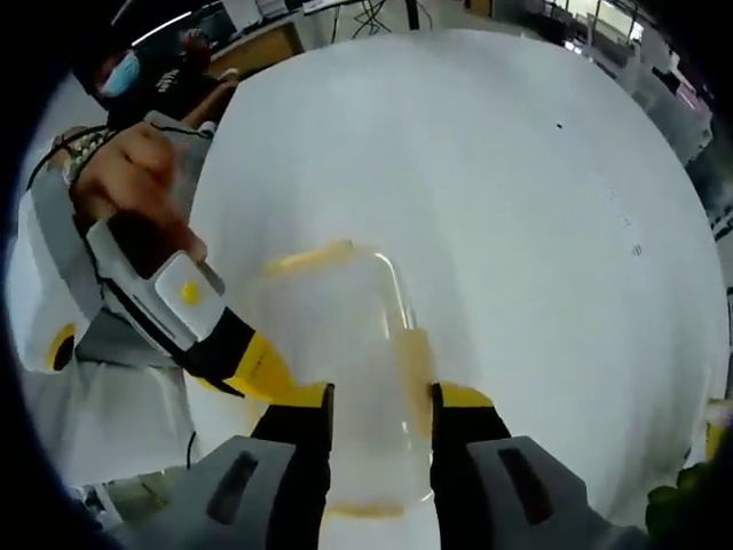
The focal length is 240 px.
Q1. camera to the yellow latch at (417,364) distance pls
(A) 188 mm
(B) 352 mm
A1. (A)

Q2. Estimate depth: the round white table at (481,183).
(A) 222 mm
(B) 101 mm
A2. (A)

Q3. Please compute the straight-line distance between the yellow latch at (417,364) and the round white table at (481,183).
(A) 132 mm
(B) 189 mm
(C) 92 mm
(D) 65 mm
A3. (B)

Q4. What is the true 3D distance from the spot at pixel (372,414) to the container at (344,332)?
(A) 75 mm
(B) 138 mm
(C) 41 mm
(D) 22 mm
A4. (A)

